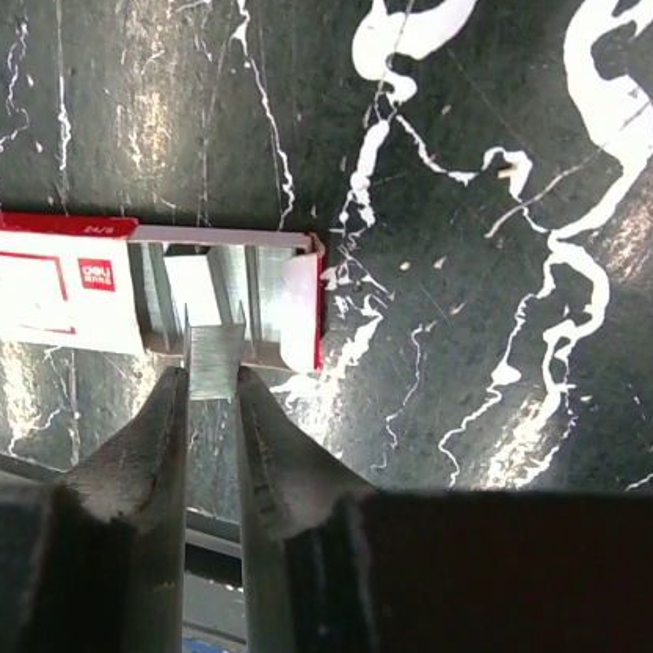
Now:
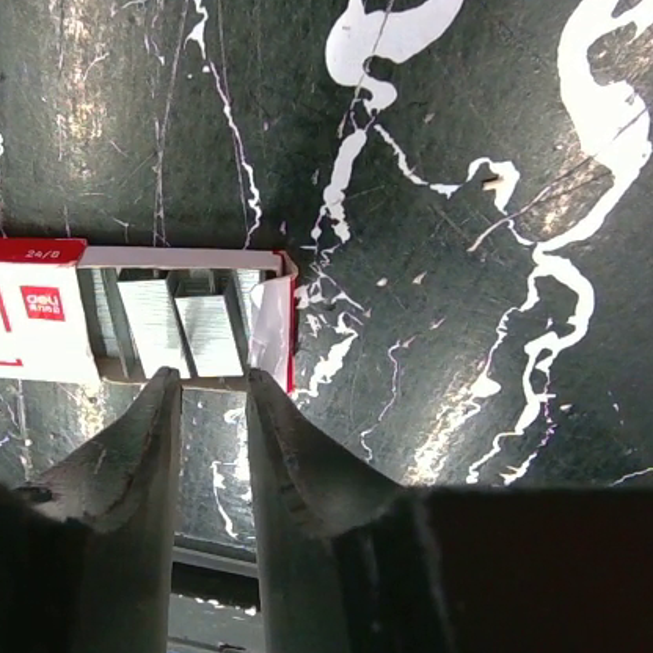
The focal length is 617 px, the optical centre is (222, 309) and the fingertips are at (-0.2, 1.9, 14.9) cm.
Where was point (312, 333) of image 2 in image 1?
[339, 315]
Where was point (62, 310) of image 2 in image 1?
[113, 281]
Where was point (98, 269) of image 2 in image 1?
[146, 243]
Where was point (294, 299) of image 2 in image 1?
[322, 278]
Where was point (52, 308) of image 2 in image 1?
[104, 279]
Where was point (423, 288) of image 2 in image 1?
[443, 272]
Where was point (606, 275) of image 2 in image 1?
[620, 263]
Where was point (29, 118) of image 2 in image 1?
[93, 108]
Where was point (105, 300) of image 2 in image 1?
[152, 274]
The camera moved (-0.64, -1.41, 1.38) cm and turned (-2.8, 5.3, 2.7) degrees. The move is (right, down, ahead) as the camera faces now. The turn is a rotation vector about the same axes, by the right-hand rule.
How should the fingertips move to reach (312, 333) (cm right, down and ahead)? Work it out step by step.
Same point in image 1: (339, 315)
Lens distortion: small
Corrected for the turn = (339, 315) rotated by (2.8, -5.3, -2.7) degrees = (280, 281)
Disparity in y = 281 − 333 = -52 px
Pixels from centre = 281 − 309 = -28 px
Depth = (focal length × move down − pixels from centre × move ahead) / disparity = (617 × (-1.41) − (-28) × 1.38) / (-52) = (-869.97 − (-38.64)) / (-52) = -831.33 / (-52) = 16.0 cm
Right of the camera = (x − centre x) × depth / focal length = (312 − 222) × 16.0 / 617 = 2.3 cm
Down from the camera = (y − centre y) × depth / focal length = (333 − 309) × 16.0 / 617 = 0.6 cm
Offset = (right, down, depth) − fingertips = (2.3, 0.6, 16.0) − (-0.2, 1.9, 14.9) = (2.5, -1.3, 1.1) cm
Between the fingers? no
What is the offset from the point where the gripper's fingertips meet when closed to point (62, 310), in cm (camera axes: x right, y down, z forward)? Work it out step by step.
Same point in image 1: (113, 281)
Lens distortion: small
Corrected for the turn = (113, 281) rotated by (2.8, -5.3, -2.7) degrees = (51, 256)
Disparity in y = 256 − 310 = -54 px
Pixels from centre = 256 − 309 = -53 px
Depth = (focal length × move down − pixels from centre × move ahead) / disparity = (617 × (-1.41) − (-53) × 1.38) / (-54) = (-869.97 − (-73.14)) / (-54) = -796.83 / (-54) = 14.8 cm
Right of the camera = (x − centre x) × depth / focal length = (62 − 222) × 14.8 / 617 = -3.8 cm
Down from the camera = (y − centre y) × depth / focal length = (310 − 309) × 14.8 / 617 = 0.0 cm
Offset = (right, down, depth) − fingertips = (-3.8, 0.0, 14.8) − (-0.2, 1.9, 14.9) = (-3.6, -1.9, -0.1) cm
Between the fingers? maybe
